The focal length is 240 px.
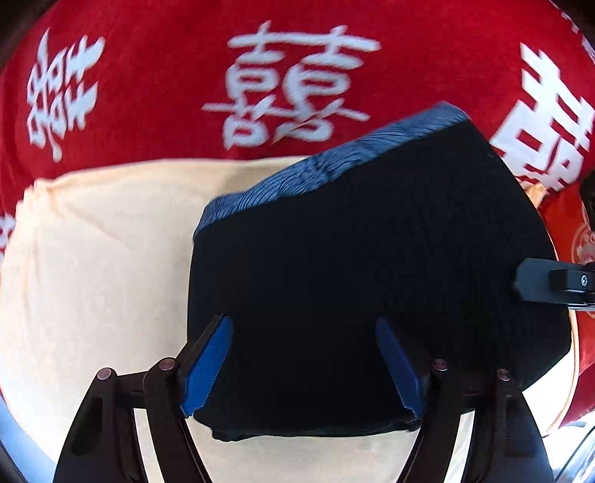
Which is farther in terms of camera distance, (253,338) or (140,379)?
(253,338)

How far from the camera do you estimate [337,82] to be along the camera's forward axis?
16.1 cm

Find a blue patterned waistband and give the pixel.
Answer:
[332, 161]

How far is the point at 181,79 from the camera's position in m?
0.161

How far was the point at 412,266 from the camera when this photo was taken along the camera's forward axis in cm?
10.5

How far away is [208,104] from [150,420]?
23.7 cm

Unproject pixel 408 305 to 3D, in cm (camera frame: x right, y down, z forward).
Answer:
(5.3, 3.0, 10.0)

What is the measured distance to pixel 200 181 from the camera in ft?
0.743

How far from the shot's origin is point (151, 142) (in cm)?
20.6

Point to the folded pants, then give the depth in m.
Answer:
(358,279), 0.115 m

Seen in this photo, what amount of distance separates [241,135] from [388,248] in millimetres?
173

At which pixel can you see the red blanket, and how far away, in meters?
(155,107), 0.176 meters

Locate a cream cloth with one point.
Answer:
[90,260]

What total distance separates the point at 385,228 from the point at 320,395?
94 mm

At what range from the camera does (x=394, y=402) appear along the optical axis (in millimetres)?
86

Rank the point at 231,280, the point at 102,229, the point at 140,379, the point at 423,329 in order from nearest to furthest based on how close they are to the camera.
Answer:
the point at 140,379 → the point at 423,329 → the point at 231,280 → the point at 102,229

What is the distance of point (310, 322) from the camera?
116 millimetres

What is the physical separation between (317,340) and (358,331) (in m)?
0.021

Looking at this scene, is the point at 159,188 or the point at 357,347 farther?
the point at 159,188

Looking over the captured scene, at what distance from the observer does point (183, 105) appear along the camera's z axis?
0.183 meters

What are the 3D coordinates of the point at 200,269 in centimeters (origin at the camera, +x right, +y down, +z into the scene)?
(-6.9, 2.0, 15.7)
